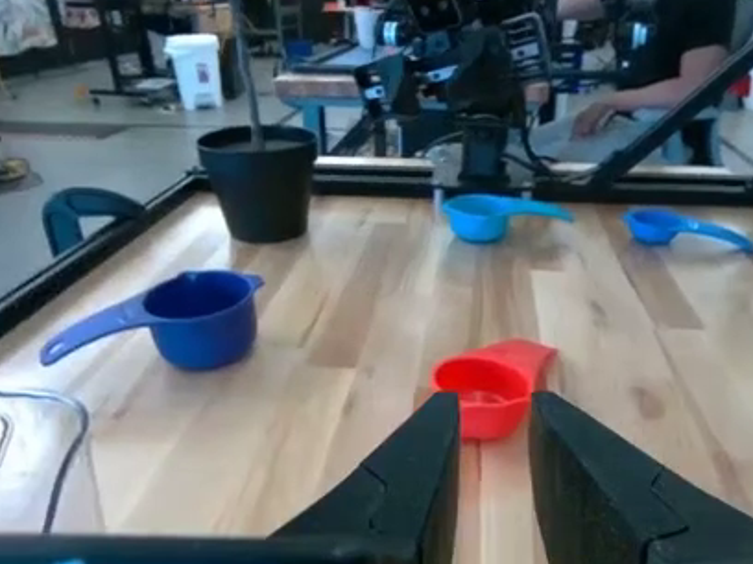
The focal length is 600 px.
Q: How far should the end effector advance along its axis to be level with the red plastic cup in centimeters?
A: 25.0
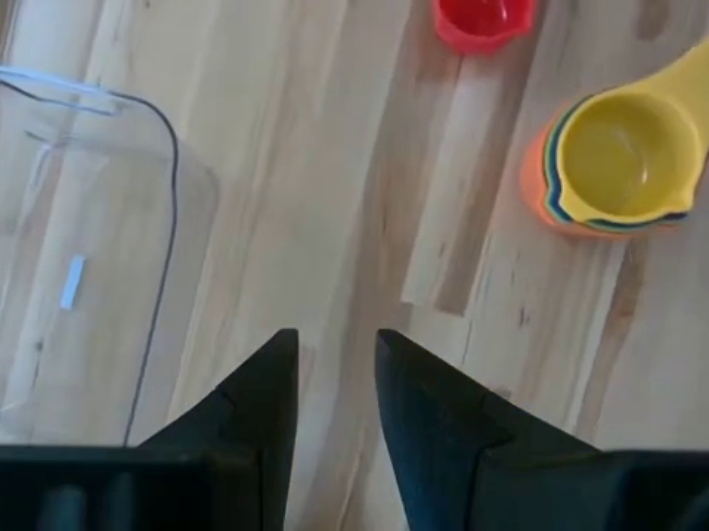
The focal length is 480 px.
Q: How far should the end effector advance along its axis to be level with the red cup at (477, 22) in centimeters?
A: 25.6
